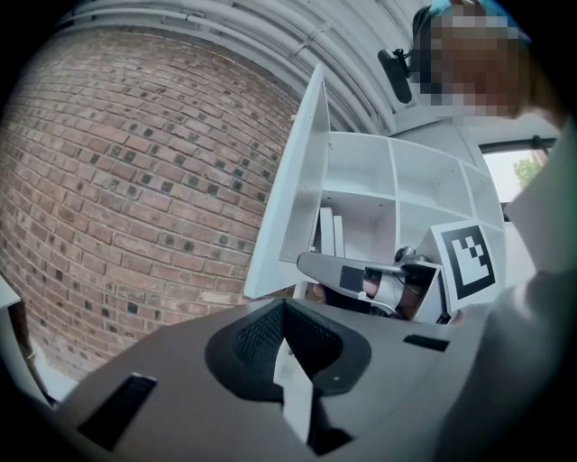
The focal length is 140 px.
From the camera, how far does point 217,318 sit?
0.228ft

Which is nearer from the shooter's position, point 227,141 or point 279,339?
point 279,339

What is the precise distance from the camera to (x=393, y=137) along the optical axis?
3.327 ft

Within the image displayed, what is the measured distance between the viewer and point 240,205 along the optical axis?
1.808 feet

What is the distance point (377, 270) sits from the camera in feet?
0.297

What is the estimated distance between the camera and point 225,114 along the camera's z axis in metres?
0.502

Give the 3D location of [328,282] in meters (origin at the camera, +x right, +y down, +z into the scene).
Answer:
(0.036, 0.046, 0.111)

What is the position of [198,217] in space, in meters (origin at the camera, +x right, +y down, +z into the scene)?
(-0.327, -0.047, 0.454)

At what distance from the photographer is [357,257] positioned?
1.919 ft

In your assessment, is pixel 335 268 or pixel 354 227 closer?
pixel 335 268

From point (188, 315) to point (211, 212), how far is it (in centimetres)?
41.1

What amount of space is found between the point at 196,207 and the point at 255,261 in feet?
1.467

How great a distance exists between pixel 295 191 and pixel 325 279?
13.6cm

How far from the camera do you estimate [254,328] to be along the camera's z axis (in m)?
0.068

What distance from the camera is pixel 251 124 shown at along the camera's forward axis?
583mm

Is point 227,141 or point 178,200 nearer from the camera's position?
point 178,200

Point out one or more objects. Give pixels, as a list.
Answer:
- door (302, 181)

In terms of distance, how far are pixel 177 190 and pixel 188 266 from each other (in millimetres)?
280
